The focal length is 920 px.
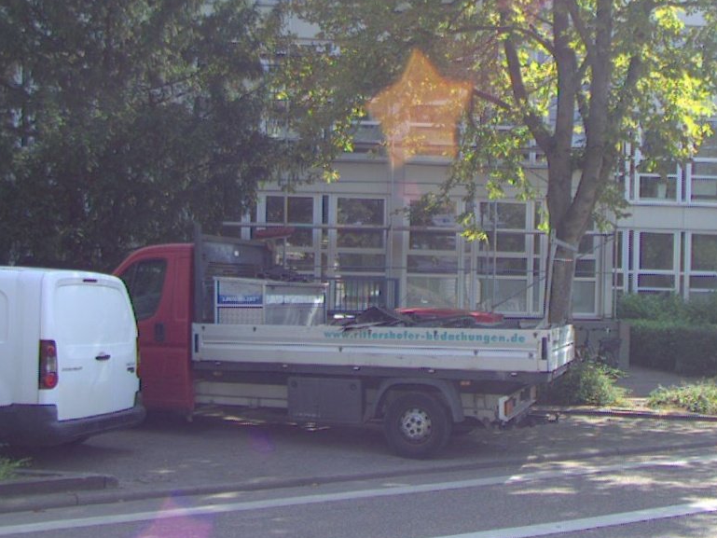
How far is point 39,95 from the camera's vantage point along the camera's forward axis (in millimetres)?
12983

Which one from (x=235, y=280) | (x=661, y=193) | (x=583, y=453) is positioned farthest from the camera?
(x=661, y=193)

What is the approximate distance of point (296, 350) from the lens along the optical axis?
32.0 feet

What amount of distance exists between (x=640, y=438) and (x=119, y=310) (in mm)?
5965

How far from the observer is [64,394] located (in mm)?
8110

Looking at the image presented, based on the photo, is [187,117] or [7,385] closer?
[7,385]

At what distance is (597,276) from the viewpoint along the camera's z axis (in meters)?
24.0

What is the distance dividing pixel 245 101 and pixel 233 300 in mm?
5475

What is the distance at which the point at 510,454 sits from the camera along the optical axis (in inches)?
372

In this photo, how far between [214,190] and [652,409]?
23.3 ft

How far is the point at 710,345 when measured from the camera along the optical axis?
73.8ft

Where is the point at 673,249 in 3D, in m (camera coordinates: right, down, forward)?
(10.69, -0.61, 31.61)

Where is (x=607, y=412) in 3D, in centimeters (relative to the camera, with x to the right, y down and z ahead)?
(349, 194, 1291)

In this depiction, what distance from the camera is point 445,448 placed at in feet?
31.4

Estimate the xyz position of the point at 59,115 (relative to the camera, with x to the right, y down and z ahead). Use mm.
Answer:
(-4240, -2081, 12964)

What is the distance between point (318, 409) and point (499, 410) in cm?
190

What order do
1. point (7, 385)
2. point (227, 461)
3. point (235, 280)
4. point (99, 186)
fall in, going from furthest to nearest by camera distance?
point (99, 186), point (235, 280), point (227, 461), point (7, 385)

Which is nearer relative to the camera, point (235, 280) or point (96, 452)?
point (96, 452)

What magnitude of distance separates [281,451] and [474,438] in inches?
91.0

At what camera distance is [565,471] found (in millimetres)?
8593

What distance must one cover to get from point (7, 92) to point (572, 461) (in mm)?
9342

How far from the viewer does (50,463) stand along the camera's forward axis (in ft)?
26.7

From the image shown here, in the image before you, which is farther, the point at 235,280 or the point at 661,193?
the point at 661,193
